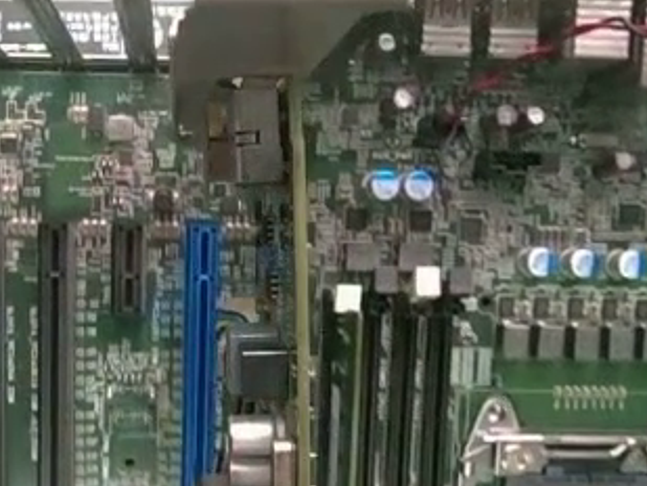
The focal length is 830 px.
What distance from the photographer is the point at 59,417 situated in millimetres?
219

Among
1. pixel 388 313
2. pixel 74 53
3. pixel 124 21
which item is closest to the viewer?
pixel 124 21

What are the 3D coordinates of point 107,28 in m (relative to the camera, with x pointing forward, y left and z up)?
(0.190, 0.050, 0.050)

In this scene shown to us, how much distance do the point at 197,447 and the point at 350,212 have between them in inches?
3.13

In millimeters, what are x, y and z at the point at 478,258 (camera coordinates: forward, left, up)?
(248, -44, -5)

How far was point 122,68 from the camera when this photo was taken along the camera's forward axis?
22.8 centimetres

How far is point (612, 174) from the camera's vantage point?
25.4 centimetres

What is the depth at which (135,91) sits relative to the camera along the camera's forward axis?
0.759 feet

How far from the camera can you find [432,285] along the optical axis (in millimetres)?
226

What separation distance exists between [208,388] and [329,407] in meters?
0.036

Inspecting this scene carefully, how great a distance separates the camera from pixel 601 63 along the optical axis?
0.754 ft

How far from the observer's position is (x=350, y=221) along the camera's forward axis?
241 mm

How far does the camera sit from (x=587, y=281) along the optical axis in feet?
0.833

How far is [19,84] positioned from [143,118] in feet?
0.117

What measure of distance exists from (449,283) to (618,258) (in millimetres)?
53

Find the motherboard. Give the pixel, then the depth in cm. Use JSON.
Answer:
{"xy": [112, 438], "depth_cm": 22.9}

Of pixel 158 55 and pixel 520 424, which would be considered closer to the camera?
pixel 158 55

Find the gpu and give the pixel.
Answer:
(292,311)

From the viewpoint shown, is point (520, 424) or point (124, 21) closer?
point (124, 21)
